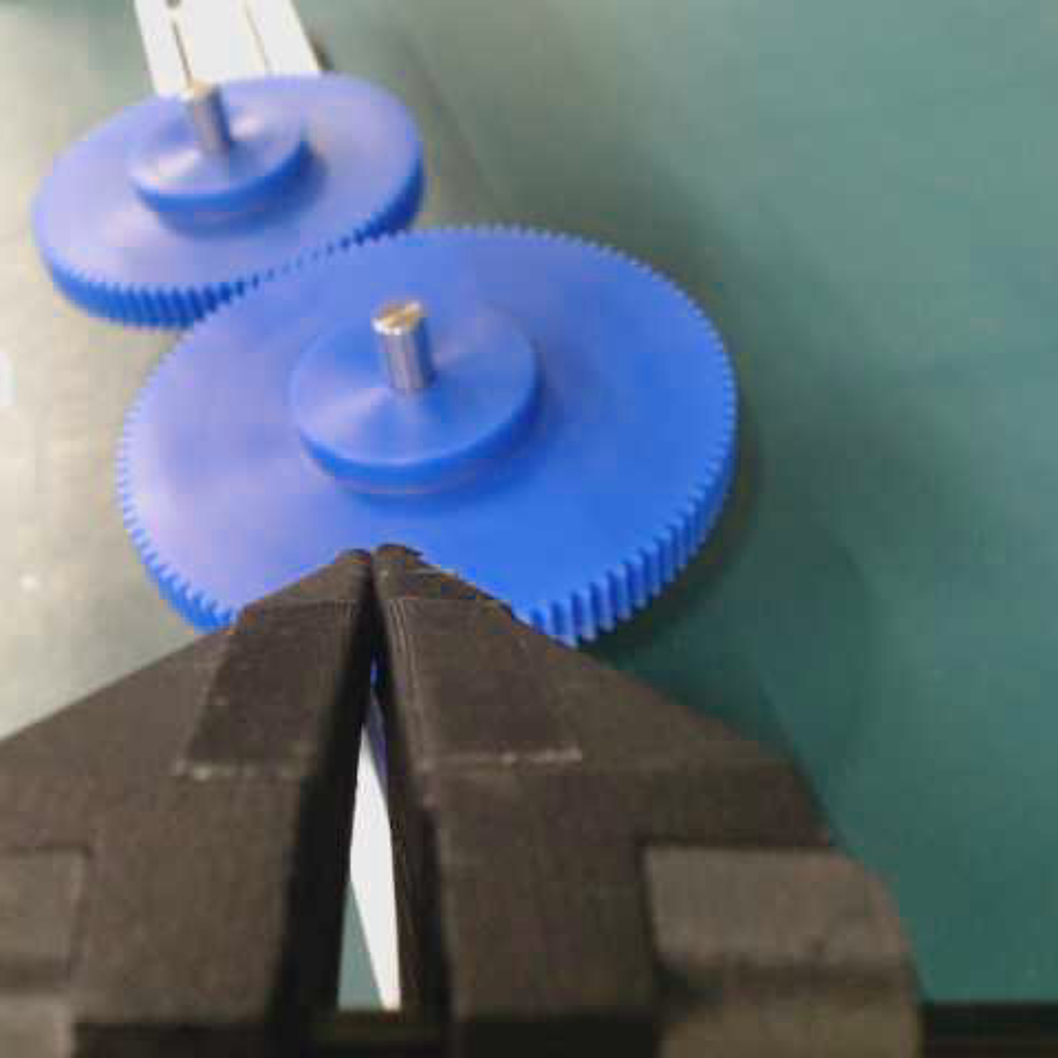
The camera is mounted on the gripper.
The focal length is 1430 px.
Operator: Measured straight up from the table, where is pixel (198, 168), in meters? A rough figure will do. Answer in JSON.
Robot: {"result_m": 0.06}
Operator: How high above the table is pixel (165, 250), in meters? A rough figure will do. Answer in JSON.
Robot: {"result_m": 0.05}
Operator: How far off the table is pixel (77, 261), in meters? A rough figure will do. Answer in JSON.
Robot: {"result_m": 0.05}
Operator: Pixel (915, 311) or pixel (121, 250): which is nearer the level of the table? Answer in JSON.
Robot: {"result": "pixel (915, 311)"}
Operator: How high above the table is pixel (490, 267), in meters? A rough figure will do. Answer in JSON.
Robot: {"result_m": 0.05}
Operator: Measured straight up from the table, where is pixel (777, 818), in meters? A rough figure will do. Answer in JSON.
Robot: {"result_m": 0.21}
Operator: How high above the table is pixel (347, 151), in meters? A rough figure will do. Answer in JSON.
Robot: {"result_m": 0.05}
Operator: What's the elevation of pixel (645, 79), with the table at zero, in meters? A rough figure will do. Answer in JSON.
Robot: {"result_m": 0.00}
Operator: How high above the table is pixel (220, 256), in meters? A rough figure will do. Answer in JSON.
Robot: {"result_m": 0.05}
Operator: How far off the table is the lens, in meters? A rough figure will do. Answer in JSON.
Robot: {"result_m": 0.28}
